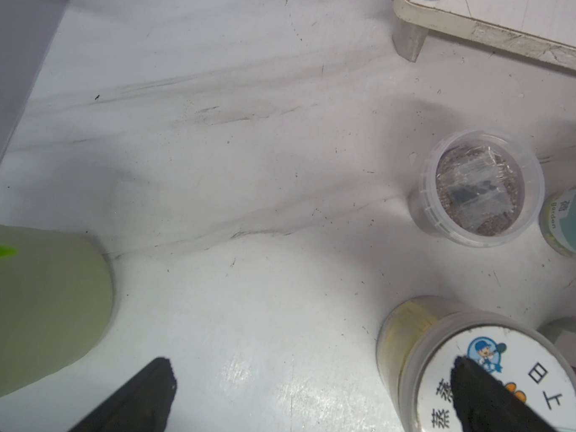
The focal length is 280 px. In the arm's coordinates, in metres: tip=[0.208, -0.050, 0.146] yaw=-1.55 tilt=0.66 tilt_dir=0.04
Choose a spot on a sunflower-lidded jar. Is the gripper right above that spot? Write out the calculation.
Sunflower-lidded jar: pixel (544, 379)
Spot straight below the gripper: (318, 314)
Gap right in the picture ≈ 0.107 m
Gap up in the picture ≈ -0.016 m
Picture right, in the arm's axes = (cos(yaw), sin(yaw)) = (cos(-1.55), sin(-1.55)) = (0.021, -1.000)
Picture up, in the arm's axes = (-sin(yaw), cos(yaw)) = (1.000, 0.021)
Move = gap right · picture right + gap up · picture up = 0.107 · (0.021, -1.000) + (-0.016) · (1.000, 0.021) = (-0.014, -0.107) m
New position = tip + move = (0.208, -0.050) + (-0.014, -0.107) = (0.194, -0.157) m
Distance to move = √((-0.014)² + (-0.107)²) = 0.108 m
Lined up (within 0.02 m)? 0.108 ≥ 0.02, so no
